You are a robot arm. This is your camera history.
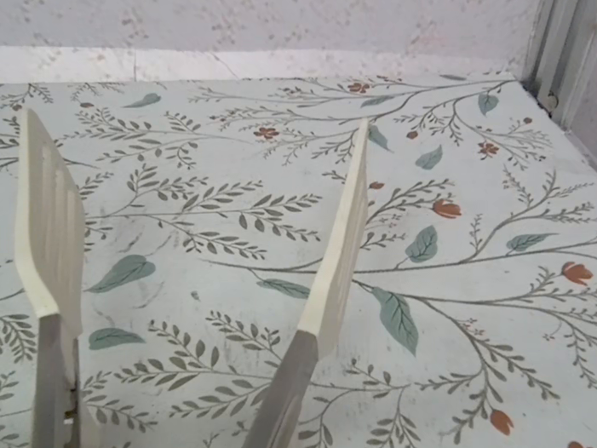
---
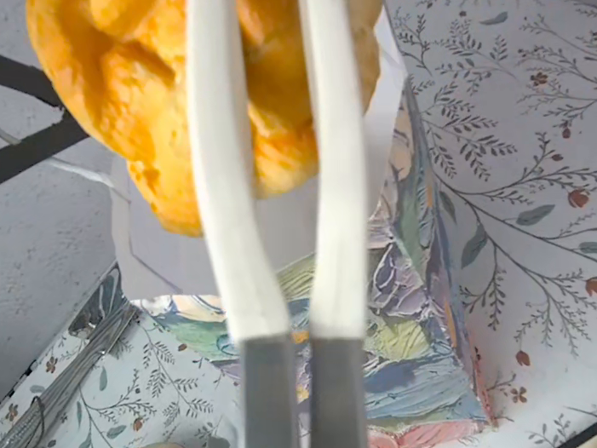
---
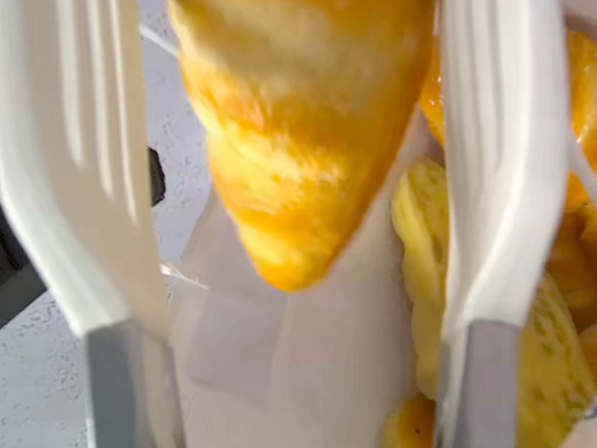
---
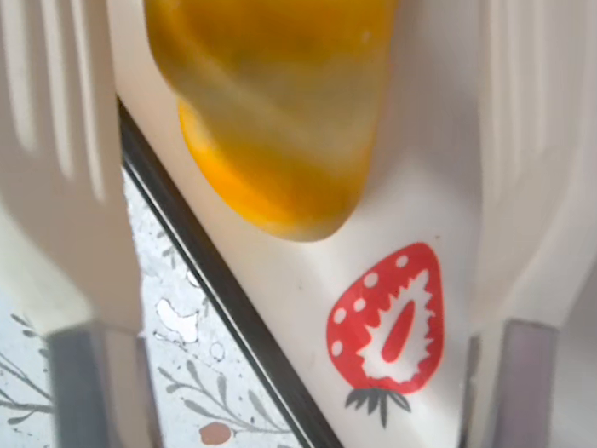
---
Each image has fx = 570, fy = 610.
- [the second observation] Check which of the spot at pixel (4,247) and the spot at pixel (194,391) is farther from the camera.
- The spot at pixel (4,247).
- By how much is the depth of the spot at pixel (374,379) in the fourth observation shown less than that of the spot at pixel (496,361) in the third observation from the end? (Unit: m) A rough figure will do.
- 0.28 m.
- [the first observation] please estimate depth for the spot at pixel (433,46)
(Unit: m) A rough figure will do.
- About 0.50 m.
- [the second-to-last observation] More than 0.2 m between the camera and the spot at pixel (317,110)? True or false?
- False.
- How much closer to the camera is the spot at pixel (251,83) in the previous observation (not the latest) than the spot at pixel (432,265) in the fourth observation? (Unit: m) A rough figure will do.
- 0.04 m.
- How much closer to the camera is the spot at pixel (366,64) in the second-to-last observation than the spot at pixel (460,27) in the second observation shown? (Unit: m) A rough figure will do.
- 0.51 m.
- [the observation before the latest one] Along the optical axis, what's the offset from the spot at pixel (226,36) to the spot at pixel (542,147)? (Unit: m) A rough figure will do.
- About -0.04 m.
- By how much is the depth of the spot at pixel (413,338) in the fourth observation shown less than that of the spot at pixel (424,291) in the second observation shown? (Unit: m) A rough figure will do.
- 0.11 m.
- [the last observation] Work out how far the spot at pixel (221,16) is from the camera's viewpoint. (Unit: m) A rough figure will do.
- About 0.10 m.
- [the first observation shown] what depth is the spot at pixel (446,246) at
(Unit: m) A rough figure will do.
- About 0.30 m.
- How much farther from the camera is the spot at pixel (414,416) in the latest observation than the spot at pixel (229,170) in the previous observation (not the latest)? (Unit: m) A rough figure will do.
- 0.03 m.
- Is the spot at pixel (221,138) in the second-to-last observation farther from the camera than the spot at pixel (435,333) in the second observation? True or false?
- False.
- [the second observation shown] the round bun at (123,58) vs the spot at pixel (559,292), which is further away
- The spot at pixel (559,292).
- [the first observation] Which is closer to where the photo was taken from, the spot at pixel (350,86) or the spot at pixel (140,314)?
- The spot at pixel (140,314).
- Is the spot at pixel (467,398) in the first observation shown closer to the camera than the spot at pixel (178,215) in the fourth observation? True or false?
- False.
